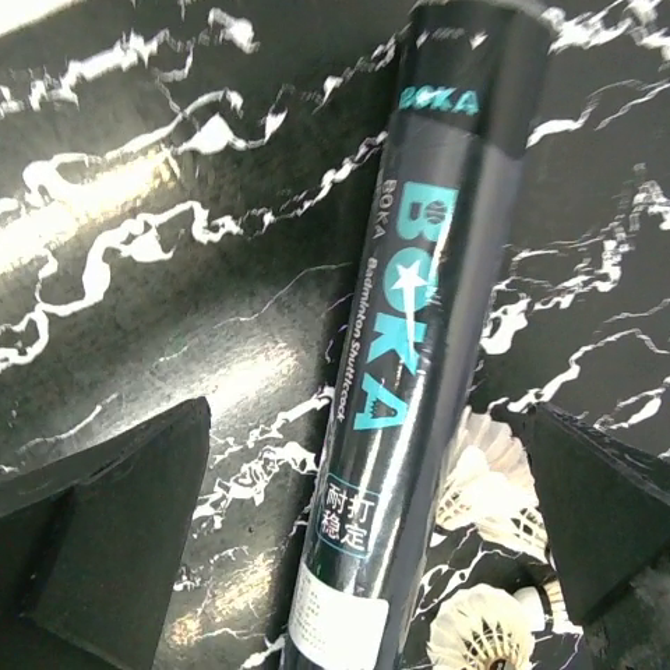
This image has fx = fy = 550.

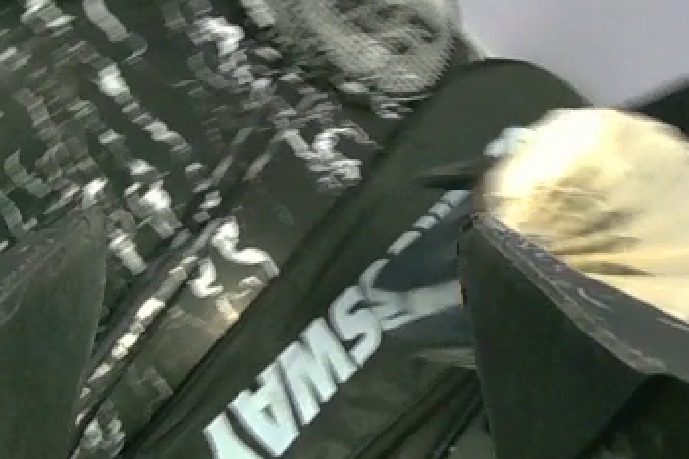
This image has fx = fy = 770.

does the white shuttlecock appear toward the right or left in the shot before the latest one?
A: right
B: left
A
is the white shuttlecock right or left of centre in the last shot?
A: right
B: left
A
